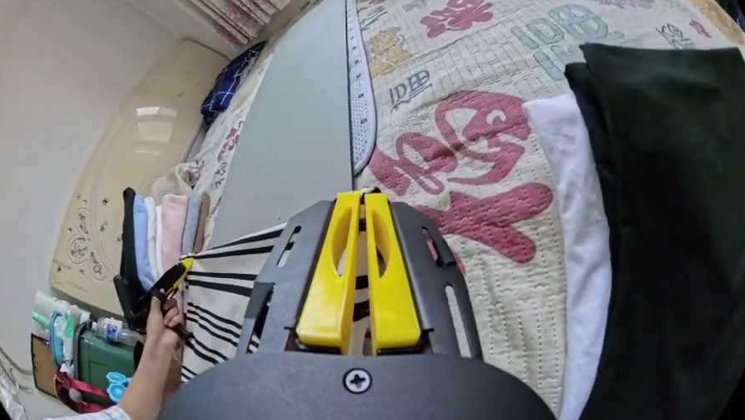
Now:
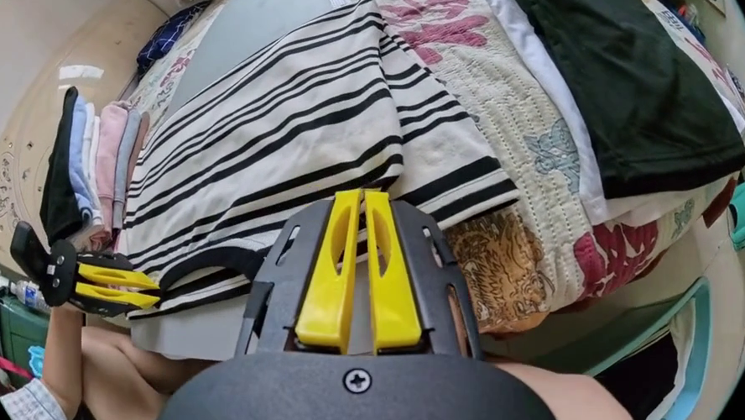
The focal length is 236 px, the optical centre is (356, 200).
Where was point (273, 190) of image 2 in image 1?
hidden
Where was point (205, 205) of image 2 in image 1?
hidden
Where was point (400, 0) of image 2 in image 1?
[432, 118]
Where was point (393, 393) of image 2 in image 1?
on the gripper
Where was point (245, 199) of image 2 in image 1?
hidden
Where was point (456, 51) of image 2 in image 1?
[486, 266]
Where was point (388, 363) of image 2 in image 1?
on the gripper
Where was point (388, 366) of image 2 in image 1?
on the gripper
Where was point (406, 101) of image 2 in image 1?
hidden
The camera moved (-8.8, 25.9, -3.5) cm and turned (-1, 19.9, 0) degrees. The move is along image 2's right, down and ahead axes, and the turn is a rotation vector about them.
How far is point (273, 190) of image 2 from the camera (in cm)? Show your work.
Match in image 1: hidden, so can't triangulate
Depth by eye ≈ 22.3 cm
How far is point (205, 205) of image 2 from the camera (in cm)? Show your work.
Match in image 1: hidden, so can't triangulate
Depth by eye ≈ 25.5 cm
